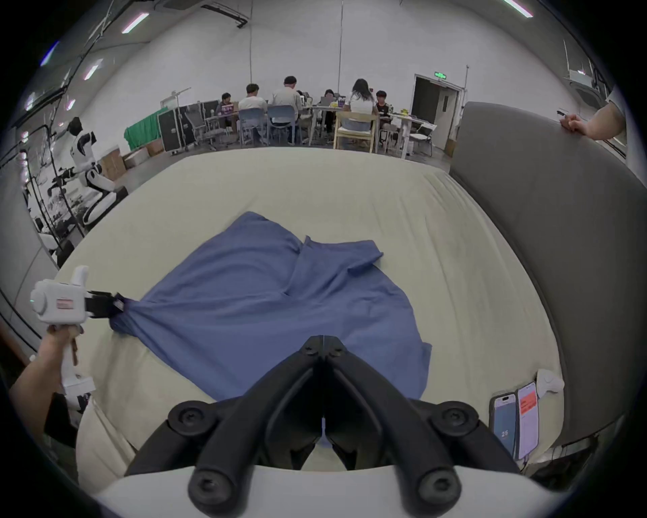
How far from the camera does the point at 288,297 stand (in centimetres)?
33.6

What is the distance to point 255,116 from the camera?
98.69 inches

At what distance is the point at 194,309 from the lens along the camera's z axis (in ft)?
0.986

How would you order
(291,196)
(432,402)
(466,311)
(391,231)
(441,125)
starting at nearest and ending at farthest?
(432,402) → (466,311) → (391,231) → (291,196) → (441,125)

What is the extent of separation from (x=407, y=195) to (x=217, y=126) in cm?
481.3

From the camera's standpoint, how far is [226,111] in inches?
117.94

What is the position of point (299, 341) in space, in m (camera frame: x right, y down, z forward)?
(-0.036, 0.126, 0.279)

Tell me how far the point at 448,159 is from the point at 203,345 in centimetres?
559.3

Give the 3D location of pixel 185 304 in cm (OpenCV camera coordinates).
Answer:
(-26.5, 8.6, 30.3)

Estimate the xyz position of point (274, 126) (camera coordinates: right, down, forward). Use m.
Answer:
(-0.776, -2.096, 2.511)

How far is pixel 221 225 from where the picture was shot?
48.4cm

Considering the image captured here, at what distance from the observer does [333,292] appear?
1.133ft

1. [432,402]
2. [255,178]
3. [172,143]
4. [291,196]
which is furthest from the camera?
[172,143]

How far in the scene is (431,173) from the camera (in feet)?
2.961

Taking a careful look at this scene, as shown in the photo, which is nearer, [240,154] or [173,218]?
[173,218]

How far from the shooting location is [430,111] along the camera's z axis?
4.292 m

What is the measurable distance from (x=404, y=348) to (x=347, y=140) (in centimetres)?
352.9

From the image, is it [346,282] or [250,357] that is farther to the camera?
[346,282]

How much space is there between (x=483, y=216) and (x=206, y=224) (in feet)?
3.385

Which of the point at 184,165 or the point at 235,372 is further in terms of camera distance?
the point at 184,165

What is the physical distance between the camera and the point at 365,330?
0.294 m

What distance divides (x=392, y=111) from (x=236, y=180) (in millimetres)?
3708

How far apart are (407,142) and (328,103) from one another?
205.9cm
